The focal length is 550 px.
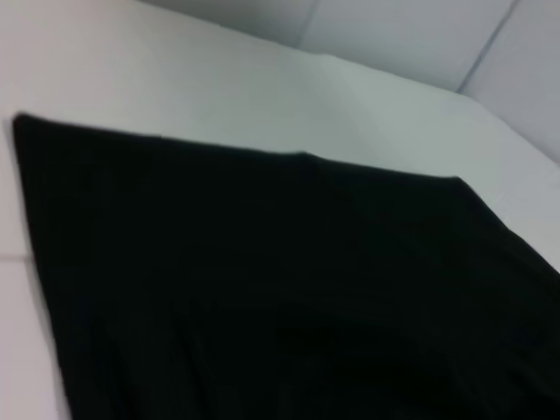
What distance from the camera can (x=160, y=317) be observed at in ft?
0.98

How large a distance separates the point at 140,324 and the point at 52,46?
36.3cm

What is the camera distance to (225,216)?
408 mm

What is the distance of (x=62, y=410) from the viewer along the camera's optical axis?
0.791 feet

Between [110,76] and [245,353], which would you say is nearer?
[245,353]

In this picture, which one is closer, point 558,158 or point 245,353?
point 245,353

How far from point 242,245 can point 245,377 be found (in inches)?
4.60

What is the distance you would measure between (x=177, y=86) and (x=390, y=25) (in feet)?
1.76

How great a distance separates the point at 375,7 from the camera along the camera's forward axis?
37.27 inches

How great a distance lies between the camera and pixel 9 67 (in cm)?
47.1

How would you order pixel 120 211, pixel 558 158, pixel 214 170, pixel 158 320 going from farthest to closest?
pixel 558 158, pixel 214 170, pixel 120 211, pixel 158 320

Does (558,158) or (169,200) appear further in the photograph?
(558,158)

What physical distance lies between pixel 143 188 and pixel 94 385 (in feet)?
0.58

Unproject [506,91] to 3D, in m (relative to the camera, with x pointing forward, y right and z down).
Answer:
(1.070, 0.431, -0.227)

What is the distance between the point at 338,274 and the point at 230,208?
95 mm

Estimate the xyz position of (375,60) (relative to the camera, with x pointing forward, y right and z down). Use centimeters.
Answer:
(101.3, 17.3, -27.3)

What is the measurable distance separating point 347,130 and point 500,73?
54.5cm

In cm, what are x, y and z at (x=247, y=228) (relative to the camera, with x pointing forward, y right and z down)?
(40.6, -2.4, 1.3)

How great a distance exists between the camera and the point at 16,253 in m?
0.31

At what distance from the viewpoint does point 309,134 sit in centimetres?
62.0

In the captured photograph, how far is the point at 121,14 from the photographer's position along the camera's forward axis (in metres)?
0.70

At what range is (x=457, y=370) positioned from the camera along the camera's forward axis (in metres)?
0.37

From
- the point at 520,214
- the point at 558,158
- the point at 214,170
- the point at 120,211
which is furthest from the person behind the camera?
the point at 558,158
